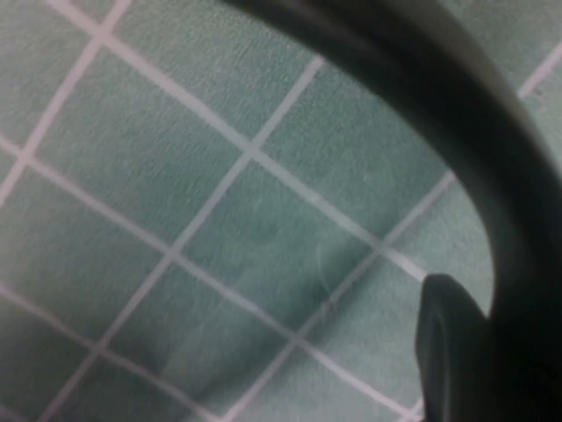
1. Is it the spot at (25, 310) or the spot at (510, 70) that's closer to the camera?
spot at (510, 70)
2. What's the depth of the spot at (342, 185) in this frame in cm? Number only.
15.8
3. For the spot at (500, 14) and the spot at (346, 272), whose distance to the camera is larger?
spot at (346, 272)
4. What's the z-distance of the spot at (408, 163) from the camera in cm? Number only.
15.7
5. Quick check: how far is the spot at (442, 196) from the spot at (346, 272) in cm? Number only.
3.7
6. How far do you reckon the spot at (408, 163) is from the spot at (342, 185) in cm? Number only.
2.0
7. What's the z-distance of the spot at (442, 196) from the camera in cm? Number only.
16.0
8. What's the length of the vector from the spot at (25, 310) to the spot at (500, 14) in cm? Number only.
16.7
